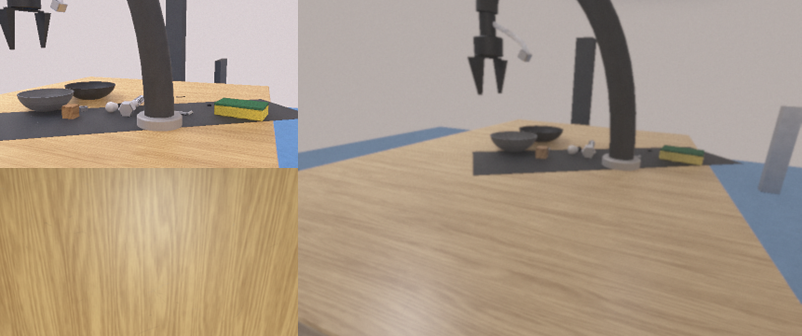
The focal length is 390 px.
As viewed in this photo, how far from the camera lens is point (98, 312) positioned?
0.302m

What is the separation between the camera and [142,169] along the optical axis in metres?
0.246

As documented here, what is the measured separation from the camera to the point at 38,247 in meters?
0.270

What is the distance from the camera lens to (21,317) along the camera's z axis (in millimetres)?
300

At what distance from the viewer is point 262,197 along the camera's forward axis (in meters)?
0.261

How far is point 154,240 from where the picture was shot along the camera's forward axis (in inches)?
10.71

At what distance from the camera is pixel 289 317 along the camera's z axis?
312 millimetres

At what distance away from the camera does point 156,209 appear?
260mm
